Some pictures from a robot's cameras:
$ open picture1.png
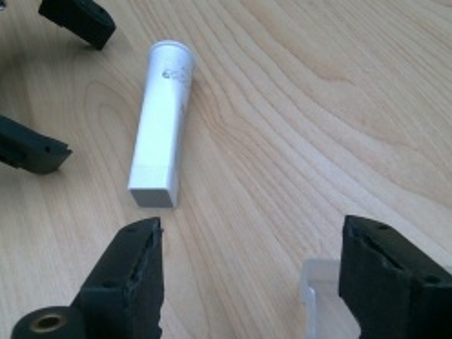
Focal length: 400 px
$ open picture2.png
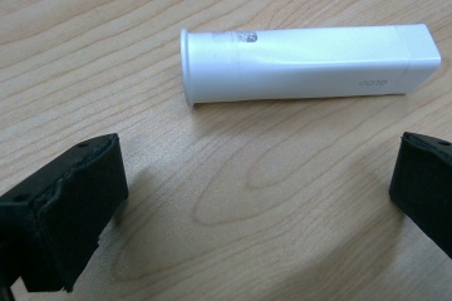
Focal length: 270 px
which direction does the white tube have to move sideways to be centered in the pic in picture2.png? left
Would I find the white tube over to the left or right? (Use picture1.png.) left
